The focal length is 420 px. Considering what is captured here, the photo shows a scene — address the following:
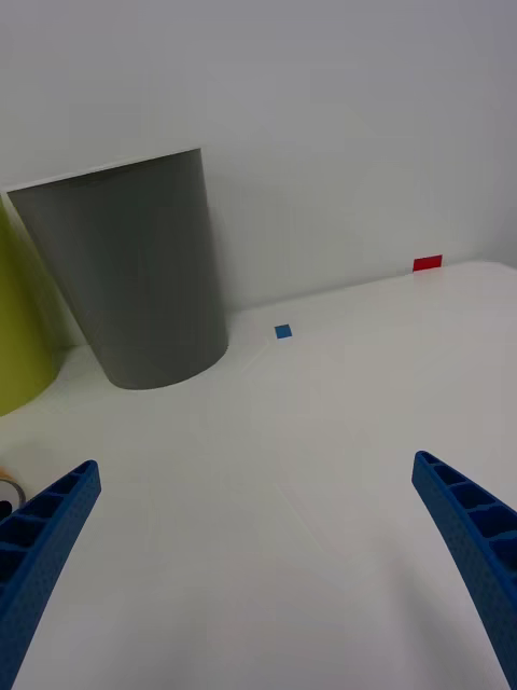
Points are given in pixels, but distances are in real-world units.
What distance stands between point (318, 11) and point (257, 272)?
0.311 meters

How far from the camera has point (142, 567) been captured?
268 millimetres

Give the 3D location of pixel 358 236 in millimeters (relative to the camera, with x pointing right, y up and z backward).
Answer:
(144, 156, -602)

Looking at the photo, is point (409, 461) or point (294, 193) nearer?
point (409, 461)

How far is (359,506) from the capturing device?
0.278 meters

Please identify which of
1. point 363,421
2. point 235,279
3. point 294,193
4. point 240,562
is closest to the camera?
point 240,562

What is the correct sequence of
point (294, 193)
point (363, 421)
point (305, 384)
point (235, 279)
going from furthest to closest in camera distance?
point (235, 279) > point (294, 193) > point (305, 384) > point (363, 421)

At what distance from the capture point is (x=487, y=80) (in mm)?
518

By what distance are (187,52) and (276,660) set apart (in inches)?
22.13

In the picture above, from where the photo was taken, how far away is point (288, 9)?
0.464 meters

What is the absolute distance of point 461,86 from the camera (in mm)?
519

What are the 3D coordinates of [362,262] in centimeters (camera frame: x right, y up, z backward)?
(15.5, 12.3, -62.1)

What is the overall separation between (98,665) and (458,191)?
0.641m

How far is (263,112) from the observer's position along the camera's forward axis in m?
0.511

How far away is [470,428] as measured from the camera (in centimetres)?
32.2

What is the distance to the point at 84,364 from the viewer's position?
0.564 m

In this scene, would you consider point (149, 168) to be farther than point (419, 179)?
No

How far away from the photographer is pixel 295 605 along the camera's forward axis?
0.750 ft

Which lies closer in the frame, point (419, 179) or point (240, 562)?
point (240, 562)

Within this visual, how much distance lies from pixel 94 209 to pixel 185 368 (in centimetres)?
18.9

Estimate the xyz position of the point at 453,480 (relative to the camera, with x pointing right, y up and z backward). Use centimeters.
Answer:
(6.2, -4.2, -13.2)

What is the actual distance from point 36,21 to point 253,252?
1.140 feet

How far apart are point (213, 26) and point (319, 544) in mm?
526
